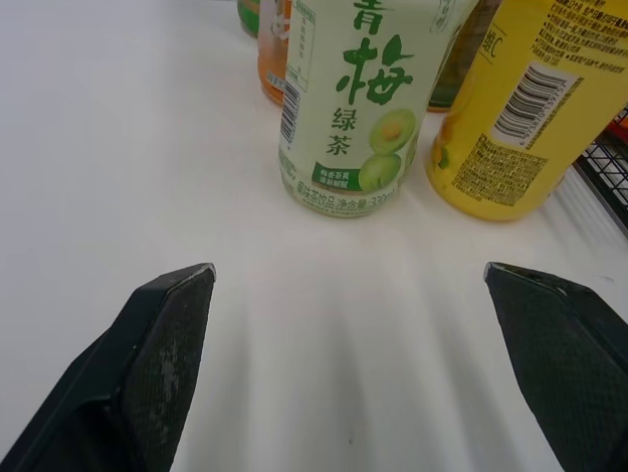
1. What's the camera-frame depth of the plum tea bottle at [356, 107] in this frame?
The plum tea bottle at [356, 107] sits about 13.4 centimeters away.
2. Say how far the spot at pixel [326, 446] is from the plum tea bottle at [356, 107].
About 11.2 centimeters.
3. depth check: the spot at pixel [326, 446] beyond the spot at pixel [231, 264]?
no
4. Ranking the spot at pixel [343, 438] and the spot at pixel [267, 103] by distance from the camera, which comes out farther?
That would be the spot at pixel [267, 103].
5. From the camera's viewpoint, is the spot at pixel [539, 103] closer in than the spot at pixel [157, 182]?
yes
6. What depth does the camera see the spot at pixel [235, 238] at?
17.1 centimeters, roughly.
